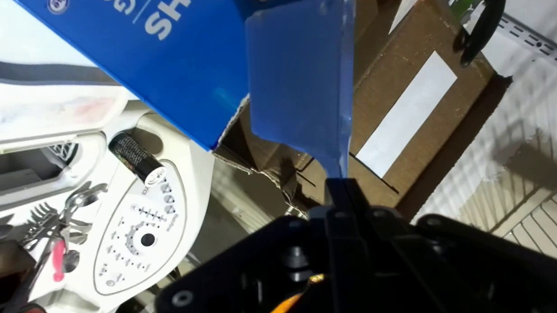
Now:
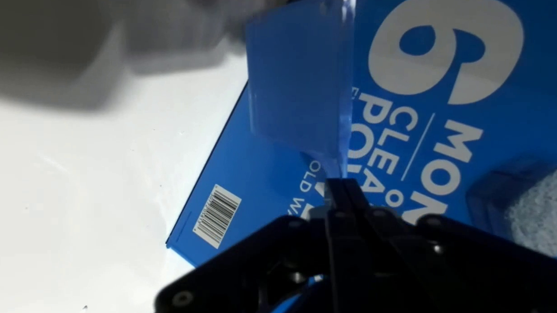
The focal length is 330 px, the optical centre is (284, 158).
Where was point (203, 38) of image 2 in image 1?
out of view
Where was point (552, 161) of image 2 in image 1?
out of view
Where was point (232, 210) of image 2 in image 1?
out of view
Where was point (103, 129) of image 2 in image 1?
out of view
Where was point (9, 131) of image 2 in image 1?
out of view
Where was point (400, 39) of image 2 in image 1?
out of view
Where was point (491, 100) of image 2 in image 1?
out of view
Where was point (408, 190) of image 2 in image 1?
out of view
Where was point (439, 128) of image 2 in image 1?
out of view
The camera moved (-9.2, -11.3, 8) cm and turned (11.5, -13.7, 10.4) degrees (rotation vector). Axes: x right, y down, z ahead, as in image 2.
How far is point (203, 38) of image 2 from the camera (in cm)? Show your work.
Match in image 1: out of view, so can't triangulate
Depth ≈ 21.4 cm
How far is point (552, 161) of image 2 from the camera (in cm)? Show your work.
Match in image 1: out of view, so can't triangulate
Depth ≈ 16.4 cm
